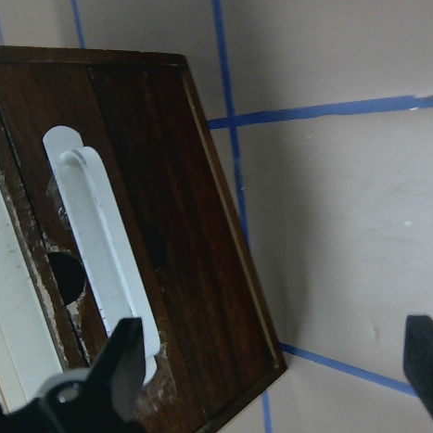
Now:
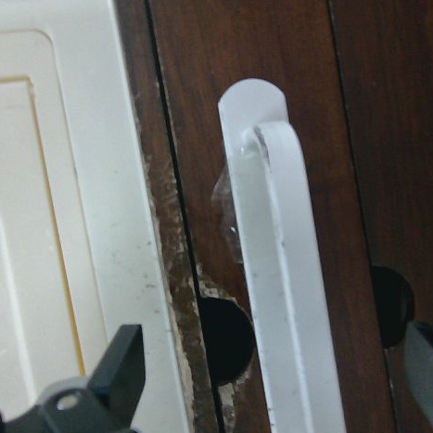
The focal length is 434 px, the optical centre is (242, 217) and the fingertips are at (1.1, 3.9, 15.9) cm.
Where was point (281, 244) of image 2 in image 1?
[99, 206]
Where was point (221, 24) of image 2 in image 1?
[36, 96]
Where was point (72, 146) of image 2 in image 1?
out of view
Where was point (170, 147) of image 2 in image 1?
[16, 165]
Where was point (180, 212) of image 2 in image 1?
[28, 202]
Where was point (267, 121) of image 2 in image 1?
[77, 147]
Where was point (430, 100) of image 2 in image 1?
[154, 138]
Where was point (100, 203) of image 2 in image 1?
out of view
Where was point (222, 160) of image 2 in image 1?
[49, 171]
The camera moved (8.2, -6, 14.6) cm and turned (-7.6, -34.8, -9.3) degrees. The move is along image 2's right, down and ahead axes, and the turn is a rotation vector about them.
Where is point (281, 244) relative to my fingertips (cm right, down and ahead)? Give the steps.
In image 1: (99, 206)
Lens distortion: small
With the camera's turn undone = (99, 206) rotated by (7.6, 34.8, 9.3) degrees = (379, 145)
Shift in y = 145 - 244 = -99 px
Pixels from centre = 145 - 217 = -72 px
Depth = (focal length × move down - pixels from centre × move ahead) / shift = (434 × (-6) - (-72) × 14.6) / (-99) = (-2604 - (-1051.2)) / (-99) = -1552.8 / (-99) = 15.7 cm
Right of the camera = (x - centre x) × depth / focal length = (281 - 242) × 15.7 / 434 = 1.4 cm
Down from the camera = (y - centre y) × depth / focal length = (244 - 217) × 15.7 / 434 = 1.0 cm
From the fingertips = (right, down, depth) - fingertips = (1.4, 1.0, 15.7) - (1.1, 3.9, 15.9) = (0.3, -2.9, -0.2) cm
If I closed now, would that point be between the fingertips? no
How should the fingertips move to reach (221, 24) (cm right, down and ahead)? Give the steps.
In image 1: (36, 96)
Lens distortion: small
With the camera's turn undone = (36, 96) rotated by (7.6, 34.8, 9.3) degrees = (336, 32)
Shift in x = 336 - 221 = 115 px
Pixels from centre = 336 - 242 = 94 px
Depth = (focal length × move right - pixels from centre × move ahead) / shift = (434 × 8.2 - 94 × 14.6) / 115 = (3558.8 - 1372.4) / 115 = 2186.4 / 115 = 19.0 cm
Right of the camera = (x - centre x) × depth / focal length = (221 - 242) × 19.0 / 434 = -0.9 cm
Down from the camera = (y - centre y) × depth / focal length = (24 - 217) × 19.0 / 434 = -8.4 cm
From the fingertips = (right, down, depth) - fingertips = (-0.9, -8.4, 19.0) - (1.1, 3.9, 15.9) = (-2.0, -12.3, 3.1) cm
If I closed now, would that point be between the fingertips? no
